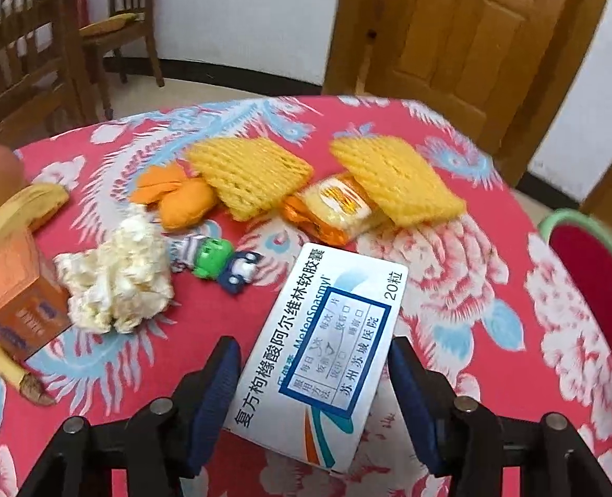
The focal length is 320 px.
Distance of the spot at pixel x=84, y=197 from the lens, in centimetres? 20.4
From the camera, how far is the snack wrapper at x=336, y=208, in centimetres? 19.0
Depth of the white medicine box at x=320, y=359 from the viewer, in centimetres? 11.1
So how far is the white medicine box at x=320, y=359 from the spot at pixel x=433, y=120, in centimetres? 33.3
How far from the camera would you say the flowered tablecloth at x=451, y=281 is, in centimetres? 19.2
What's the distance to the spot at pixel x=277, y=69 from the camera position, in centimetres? 135.4
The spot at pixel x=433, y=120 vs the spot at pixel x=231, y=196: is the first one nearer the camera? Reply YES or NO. NO.
